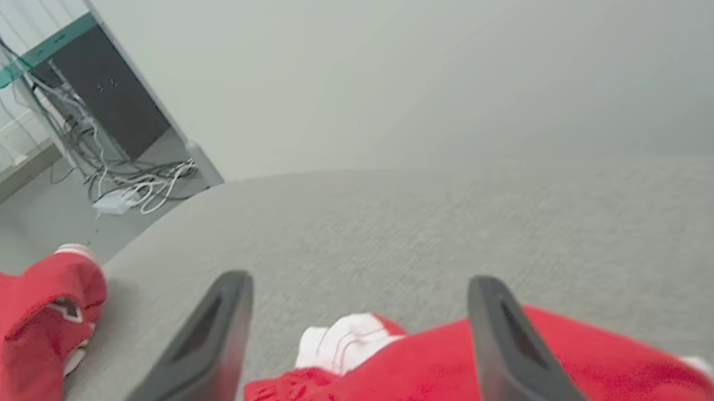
Is it the point at (109,389) or the point at (608,270) that's farther from the camera? Answer: point at (109,389)
Work out how far the point at (502,400) is from the camera's viewpoint. Use inches. Leave out the unit. Answer: 3.2
Tell me if the point at (136,181) is nearer to the camera than 31 inches. (Y/N) Answer: N
Say whether the point at (675,377) is located less than 2.5 inches from the camera that shot this. (Y/N) Answer: N
Compare the depth of the point at (395,224) and the point at (624,184); which is closer to the camera? Answer: point at (624,184)
